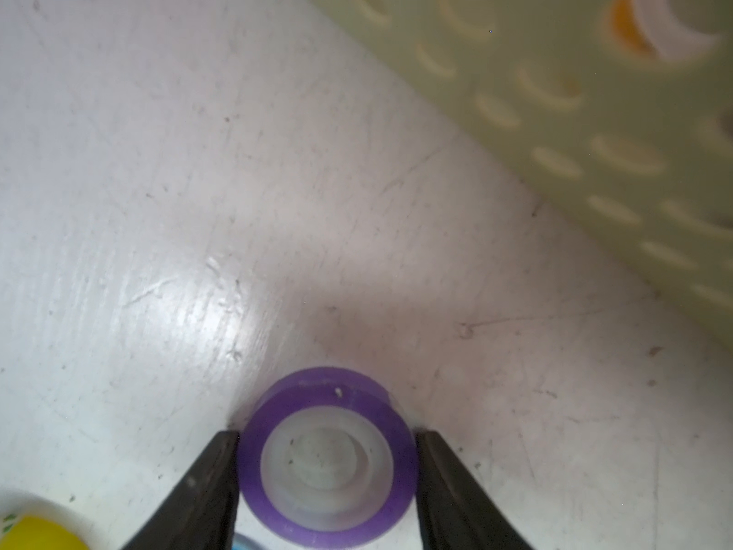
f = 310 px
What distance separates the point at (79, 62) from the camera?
Depth: 71 millimeters.

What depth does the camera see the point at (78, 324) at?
I'd say 84 millimeters.

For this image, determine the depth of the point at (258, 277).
87 millimeters from the camera.

